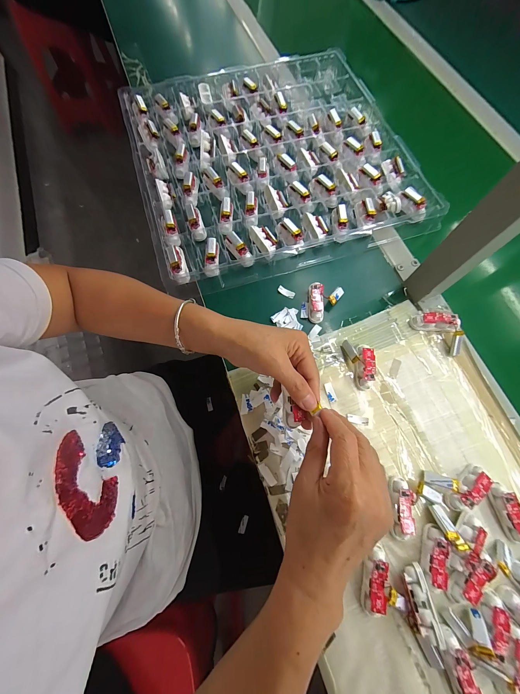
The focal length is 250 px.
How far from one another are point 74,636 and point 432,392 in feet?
1.381

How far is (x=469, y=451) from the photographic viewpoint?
0.318 meters

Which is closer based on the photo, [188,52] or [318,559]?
[318,559]

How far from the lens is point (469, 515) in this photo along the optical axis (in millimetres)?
287

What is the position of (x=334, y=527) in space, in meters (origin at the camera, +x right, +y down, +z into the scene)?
(0.054, 0.129, 0.181)

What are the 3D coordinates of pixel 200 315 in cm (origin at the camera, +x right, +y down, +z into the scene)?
(-6.4, -3.4, 27.1)

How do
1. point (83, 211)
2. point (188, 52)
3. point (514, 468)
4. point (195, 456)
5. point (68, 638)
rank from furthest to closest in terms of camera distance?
1. point (83, 211)
2. point (188, 52)
3. point (195, 456)
4. point (514, 468)
5. point (68, 638)

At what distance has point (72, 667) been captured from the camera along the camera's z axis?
172 mm

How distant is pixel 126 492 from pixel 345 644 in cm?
27.2

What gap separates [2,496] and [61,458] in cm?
5.4

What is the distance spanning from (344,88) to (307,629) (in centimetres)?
82.3

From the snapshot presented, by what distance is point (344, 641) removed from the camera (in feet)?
0.850

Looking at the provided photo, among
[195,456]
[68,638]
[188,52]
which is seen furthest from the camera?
[188,52]

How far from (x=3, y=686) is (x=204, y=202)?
528 mm

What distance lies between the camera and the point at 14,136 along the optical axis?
4.935 feet

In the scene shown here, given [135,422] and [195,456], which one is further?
[195,456]

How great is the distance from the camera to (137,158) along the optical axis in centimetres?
43.3

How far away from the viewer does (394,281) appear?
0.399 meters

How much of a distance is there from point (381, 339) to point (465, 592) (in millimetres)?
286

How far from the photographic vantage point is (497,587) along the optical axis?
275mm

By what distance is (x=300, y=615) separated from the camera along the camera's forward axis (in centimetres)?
18.4

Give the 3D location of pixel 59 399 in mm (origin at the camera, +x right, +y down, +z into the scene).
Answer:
(-193, 50, 244)

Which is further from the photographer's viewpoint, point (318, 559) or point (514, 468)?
point (514, 468)
